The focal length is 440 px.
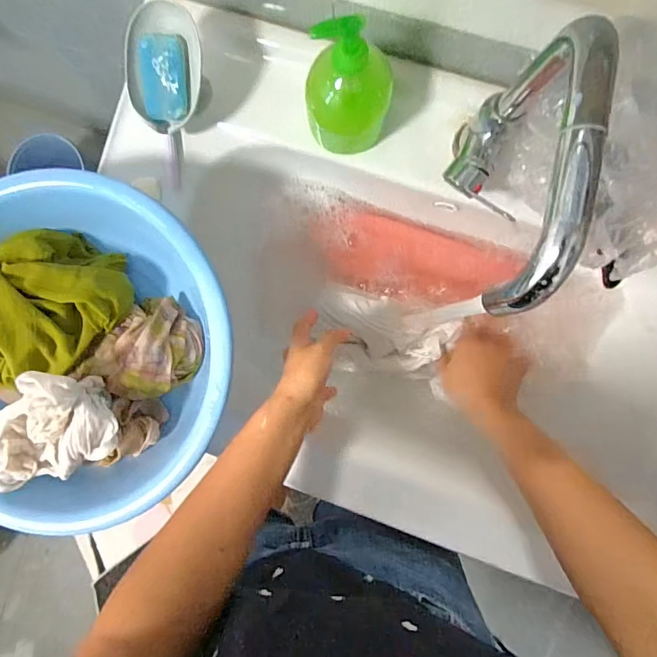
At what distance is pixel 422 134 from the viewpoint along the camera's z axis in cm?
48.6

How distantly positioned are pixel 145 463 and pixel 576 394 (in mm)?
505

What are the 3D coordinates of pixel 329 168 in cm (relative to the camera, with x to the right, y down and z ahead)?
(-0.1, -19.7, 53.8)

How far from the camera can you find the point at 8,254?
1.342 feet

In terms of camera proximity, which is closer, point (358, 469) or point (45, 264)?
point (45, 264)

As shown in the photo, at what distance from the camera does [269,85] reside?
19.05 inches

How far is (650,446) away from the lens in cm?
51.9

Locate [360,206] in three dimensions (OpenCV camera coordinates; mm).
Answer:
(38, -155, 558)

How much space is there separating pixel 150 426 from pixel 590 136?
440mm

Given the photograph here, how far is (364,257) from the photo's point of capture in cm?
56.9

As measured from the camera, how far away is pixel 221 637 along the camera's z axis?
0.285 meters

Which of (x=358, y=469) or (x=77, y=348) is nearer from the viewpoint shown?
(x=77, y=348)

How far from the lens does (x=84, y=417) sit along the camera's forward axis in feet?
1.293

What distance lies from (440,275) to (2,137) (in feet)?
5.256

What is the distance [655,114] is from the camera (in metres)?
0.373

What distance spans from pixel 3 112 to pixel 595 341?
177.2 cm

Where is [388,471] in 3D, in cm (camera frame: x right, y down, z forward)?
(6.4, 16.1, 51.9)

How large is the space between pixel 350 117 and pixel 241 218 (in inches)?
7.54

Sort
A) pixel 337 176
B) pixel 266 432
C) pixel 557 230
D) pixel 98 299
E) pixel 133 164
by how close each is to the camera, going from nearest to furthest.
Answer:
1. pixel 557 230
2. pixel 266 432
3. pixel 98 299
4. pixel 133 164
5. pixel 337 176

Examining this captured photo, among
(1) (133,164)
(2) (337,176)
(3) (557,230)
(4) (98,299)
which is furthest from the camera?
(2) (337,176)

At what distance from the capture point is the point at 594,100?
253 millimetres

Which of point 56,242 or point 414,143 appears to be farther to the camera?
point 414,143

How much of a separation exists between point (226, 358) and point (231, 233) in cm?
20.7
